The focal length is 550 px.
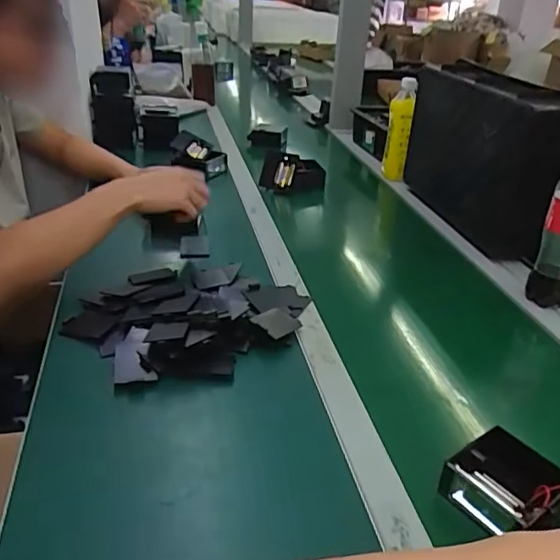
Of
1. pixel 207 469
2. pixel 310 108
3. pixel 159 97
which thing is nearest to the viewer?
pixel 207 469

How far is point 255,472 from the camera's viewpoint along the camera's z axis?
0.50m

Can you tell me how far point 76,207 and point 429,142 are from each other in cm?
71.5

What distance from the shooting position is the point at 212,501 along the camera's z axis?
0.48 metres

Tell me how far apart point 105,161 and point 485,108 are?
760mm

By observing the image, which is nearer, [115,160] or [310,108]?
[115,160]

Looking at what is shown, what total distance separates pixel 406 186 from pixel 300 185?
0.23 m

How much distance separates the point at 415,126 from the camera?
1.17 meters

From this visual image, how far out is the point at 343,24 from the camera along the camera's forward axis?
63.55 inches

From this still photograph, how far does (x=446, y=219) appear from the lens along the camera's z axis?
3.481ft

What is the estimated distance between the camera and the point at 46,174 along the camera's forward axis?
1.21 meters

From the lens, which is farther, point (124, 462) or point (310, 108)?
point (310, 108)

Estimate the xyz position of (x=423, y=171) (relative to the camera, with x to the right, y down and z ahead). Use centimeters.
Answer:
(30.3, -23.0, 115.6)

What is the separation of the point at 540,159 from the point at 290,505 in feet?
2.37

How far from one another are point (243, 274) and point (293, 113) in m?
1.56

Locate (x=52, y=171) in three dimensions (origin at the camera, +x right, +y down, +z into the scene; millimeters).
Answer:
(-480, -230, 1199)

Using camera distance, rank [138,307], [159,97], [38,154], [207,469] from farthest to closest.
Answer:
[159,97] → [38,154] → [138,307] → [207,469]

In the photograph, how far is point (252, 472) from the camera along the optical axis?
50.4 cm

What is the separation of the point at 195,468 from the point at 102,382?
0.18 metres

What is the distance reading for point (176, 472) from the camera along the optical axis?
0.50 m

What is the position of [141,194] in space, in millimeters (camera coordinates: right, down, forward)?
(-192, -119, 778)

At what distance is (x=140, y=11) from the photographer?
6.482 ft

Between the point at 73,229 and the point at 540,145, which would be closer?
the point at 73,229
